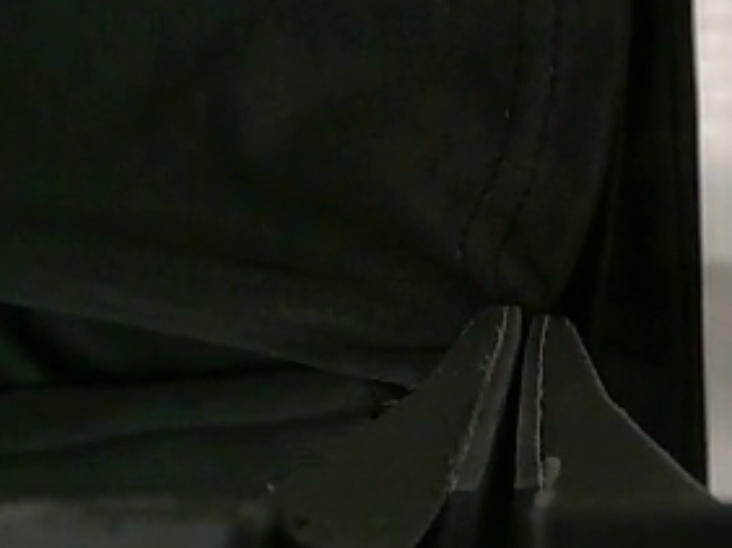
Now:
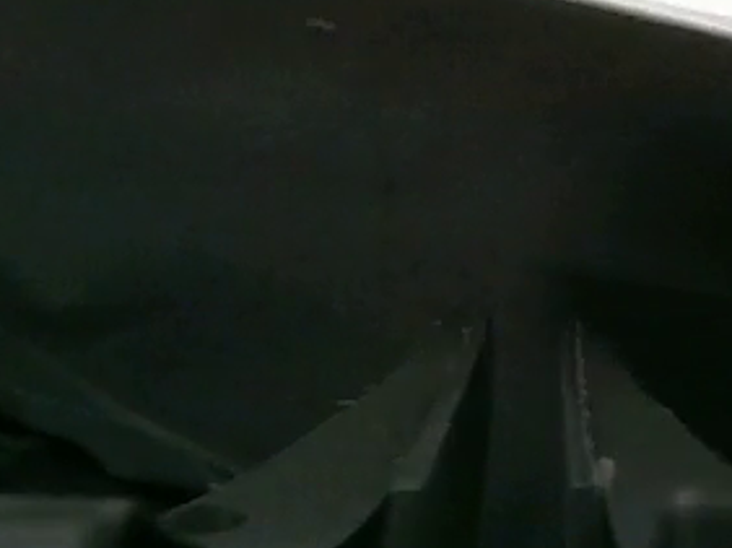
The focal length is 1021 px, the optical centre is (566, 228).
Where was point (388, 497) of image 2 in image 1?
on the gripper
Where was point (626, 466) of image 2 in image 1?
on the gripper
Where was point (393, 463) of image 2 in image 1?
on the gripper
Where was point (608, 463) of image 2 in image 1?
on the gripper
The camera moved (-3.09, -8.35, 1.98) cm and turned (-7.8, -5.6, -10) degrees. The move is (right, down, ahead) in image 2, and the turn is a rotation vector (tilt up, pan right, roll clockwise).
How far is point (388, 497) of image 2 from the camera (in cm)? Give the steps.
In image 1: it moves with the camera, so can't triangulate
Depth ≈ 8.2 cm
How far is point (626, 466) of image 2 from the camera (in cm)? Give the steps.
In image 1: it moves with the camera, so can't triangulate
Depth ≈ 8.9 cm
